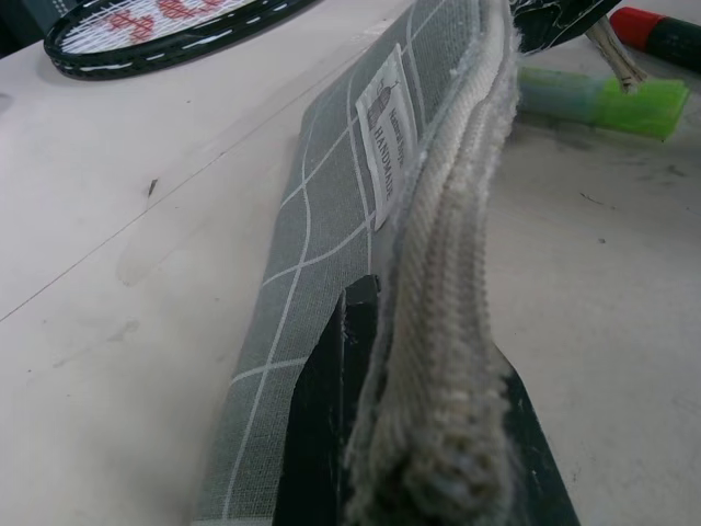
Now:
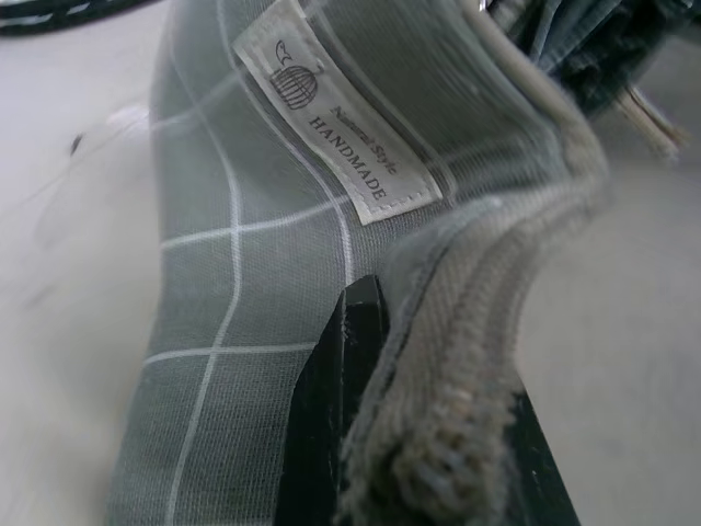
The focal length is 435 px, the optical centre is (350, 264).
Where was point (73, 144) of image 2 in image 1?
[151, 185]
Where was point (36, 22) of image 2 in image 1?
[121, 70]
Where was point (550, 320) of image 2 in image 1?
[593, 395]
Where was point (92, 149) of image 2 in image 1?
[168, 194]
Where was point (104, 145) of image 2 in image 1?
[179, 190]
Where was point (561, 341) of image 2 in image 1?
[604, 416]
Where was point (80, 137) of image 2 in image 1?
[158, 182]
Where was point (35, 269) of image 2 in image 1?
[120, 306]
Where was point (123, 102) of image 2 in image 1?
[195, 149]
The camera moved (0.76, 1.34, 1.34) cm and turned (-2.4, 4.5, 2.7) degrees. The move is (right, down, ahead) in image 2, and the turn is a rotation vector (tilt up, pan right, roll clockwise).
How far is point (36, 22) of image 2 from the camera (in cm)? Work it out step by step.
Match in image 1: (121, 70)
Lens distortion: small
Without the rotation = (121, 70) rotated by (2.4, -4.5, -2.7) degrees = (60, 50)
Shift in y = 50 − 22 = 28 px
Pixels from centre = 50 − 264 = -214 px
Depth = (focal length × move down − pixels from centre × move ahead) ÷ shift = (435 × 1.34 − (-214) × 1.34) ÷ 28 = (582.9 − (-286.76)) ÷ 28 = 869.66 ÷ 28 = 31.1 cm
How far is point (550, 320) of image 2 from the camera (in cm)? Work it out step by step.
Match in image 1: (593, 395)
Lens distortion: small
Without the rotation = (593, 395) rotated by (2.4, -4.5, -2.7) degrees = (553, 360)
Shift in y = 360 − 320 = 40 px
Pixels from centre = 360 − 264 = 96 px
Depth = (focal length × move down − pixels from centre × move ahead) ÷ shift = (435 × 1.34 − 96 × 1.34) ÷ 40 = (582.9 − 128.64) ÷ 40 = 454.26 ÷ 40 = 11.4 cm
